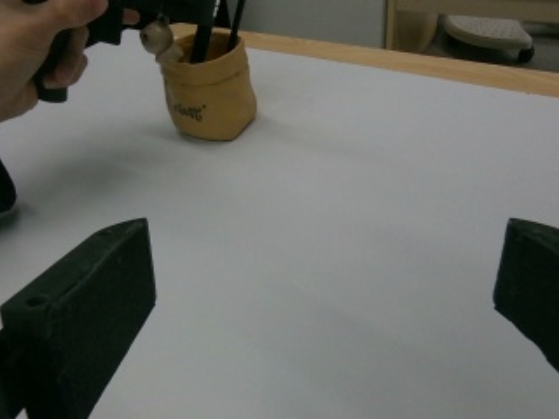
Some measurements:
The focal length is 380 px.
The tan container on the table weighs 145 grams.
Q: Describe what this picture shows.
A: A white tabletop with a tan container holding dark stick-like items, a hand holding a black object at the upper left, and two dark gripper jaws at the sides.
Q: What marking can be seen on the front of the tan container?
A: It has dark lettering on its front.
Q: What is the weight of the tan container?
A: 145 grams
Q: Please determine whether point column 261, row 89 is closer to the camera than the cup near column 207, row 96. (yes/no)
A: no
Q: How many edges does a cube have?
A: 12 edges
Q: Under 50 cm from the camera, point column 172, row 252? (yes/no)
A: yes
Q: Let me know the depth of point column 348, row 334.
A: 20.5 cm
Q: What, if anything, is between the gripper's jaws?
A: The gripper's open jaws are not holding anything.
